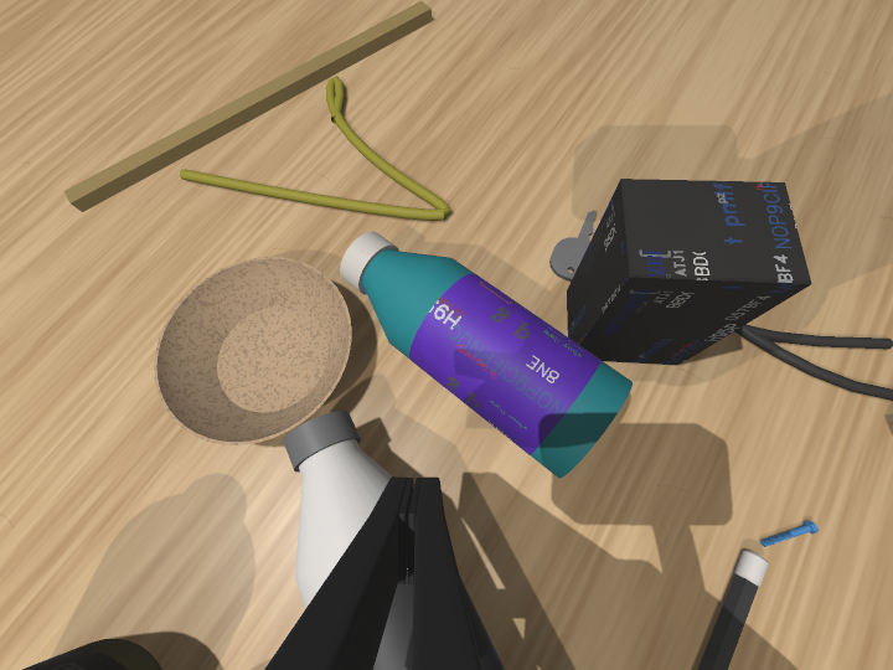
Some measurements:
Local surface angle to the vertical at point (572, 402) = 81 deg
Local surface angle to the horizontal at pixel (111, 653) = 89 deg
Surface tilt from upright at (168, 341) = 31 deg
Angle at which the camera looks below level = 69 deg
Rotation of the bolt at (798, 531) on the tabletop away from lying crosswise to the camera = 17 deg
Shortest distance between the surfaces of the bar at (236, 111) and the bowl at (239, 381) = 120 millimeters
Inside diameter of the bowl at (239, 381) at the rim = 95 millimeters
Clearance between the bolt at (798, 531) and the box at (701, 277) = 82 millimeters
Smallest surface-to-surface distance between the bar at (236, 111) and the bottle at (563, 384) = 158 millimeters
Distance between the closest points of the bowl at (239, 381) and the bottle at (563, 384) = 5 millimeters
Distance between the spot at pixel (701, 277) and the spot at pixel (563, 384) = 59 millimeters
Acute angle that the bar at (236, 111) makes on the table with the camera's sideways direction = 37 deg
